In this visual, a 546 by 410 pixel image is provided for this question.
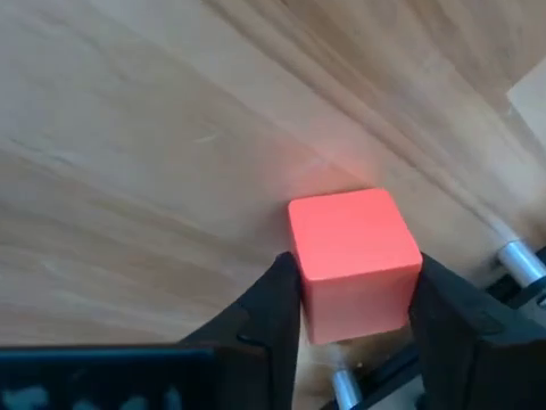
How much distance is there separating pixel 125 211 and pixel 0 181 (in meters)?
0.03

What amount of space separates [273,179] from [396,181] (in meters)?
0.04

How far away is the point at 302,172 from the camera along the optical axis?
0.10 meters

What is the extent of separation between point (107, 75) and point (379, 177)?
75 millimetres

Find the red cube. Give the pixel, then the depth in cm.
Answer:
[352, 262], 8.8 cm

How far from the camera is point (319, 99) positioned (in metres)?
0.09

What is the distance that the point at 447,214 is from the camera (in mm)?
127

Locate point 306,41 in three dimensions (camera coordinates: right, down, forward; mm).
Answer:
(8, -37, 83)

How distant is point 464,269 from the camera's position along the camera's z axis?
0.15 metres

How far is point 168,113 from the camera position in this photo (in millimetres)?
89

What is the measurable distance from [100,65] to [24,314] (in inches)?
3.33

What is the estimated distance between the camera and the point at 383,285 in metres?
0.09

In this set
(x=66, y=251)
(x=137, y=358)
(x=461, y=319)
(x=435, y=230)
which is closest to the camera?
(x=137, y=358)

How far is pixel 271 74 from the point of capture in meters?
0.09

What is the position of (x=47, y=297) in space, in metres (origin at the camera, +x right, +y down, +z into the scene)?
(-0.067, 0.028, 0.118)

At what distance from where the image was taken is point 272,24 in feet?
0.26

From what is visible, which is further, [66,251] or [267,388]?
[66,251]

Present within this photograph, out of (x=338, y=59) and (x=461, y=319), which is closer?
(x=461, y=319)
